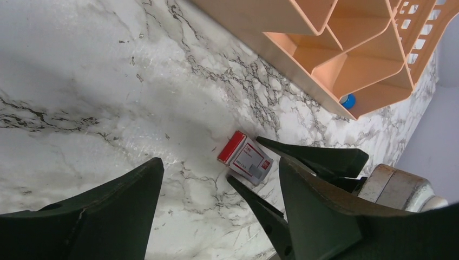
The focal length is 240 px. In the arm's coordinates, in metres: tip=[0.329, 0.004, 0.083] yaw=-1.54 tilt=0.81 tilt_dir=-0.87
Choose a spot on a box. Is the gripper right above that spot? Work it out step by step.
Box: pixel (241, 155)
Going straight down, the gripper lands at: (170, 130)
Gap right in the picture: about 0.068 m
Gap up in the picture: about -0.042 m
Picture right, in the arm's axes = (cos(yaw), sin(yaw)) = (cos(-1.54), sin(-1.54)) = (0.031, -1.000)
Picture up, in the arm's axes = (-sin(yaw), cos(yaw)) = (1.000, 0.031)
Move = gap right * picture right + gap up * picture up = 0.068 * (0.031, -1.000) + (-0.042) * (1.000, 0.031) = (-0.040, -0.069) m
Goal = tip + move = (0.329, 0.004) + (-0.040, -0.069) = (0.289, -0.065) m
Length of the move = sqrt((-0.040)^2 + (-0.069)^2) = 0.080 m
Lined up (within 0.02 m)? 0.080 >= 0.02, so no
